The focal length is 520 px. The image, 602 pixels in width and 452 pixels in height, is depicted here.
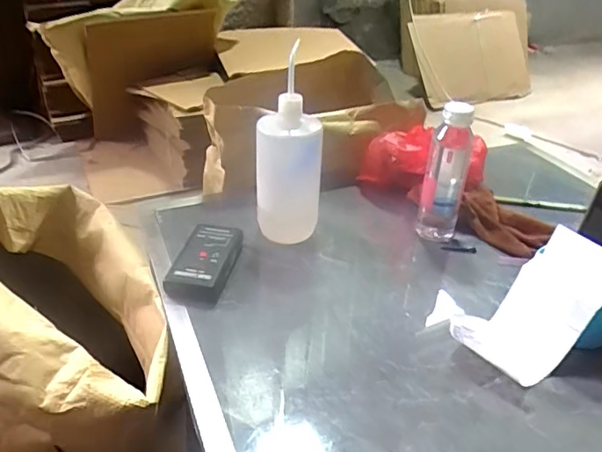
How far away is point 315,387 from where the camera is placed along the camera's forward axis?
21.25 inches

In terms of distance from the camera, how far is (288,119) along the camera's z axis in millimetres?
683

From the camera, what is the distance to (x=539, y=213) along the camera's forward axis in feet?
2.79

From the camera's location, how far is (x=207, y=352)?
0.59 m

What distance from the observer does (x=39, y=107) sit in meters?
2.05

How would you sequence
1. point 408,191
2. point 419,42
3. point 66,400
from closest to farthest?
point 66,400 < point 408,191 < point 419,42

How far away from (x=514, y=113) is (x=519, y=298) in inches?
84.62

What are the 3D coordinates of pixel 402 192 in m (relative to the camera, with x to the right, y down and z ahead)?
(0.161, -0.054, 0.826)

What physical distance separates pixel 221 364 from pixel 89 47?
1.54 meters

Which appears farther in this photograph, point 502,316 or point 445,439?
point 502,316

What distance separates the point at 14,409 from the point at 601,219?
2.289 ft

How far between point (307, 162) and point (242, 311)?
0.20m

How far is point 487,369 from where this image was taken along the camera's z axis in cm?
57.4

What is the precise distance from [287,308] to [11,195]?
1.444ft

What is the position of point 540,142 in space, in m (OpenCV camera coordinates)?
(0.953, -0.330, 2.072)

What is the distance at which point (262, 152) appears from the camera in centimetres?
67.4

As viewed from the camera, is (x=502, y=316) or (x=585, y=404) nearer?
(x=585, y=404)

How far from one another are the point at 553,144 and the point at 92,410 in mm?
1984

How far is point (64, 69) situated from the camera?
75.69 inches

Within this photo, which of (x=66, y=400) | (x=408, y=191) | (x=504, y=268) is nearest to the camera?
(x=66, y=400)

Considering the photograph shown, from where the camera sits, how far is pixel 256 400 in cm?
52.6

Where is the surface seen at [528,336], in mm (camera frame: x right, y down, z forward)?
(247, 120, 567)

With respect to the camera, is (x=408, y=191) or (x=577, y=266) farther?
(x=408, y=191)
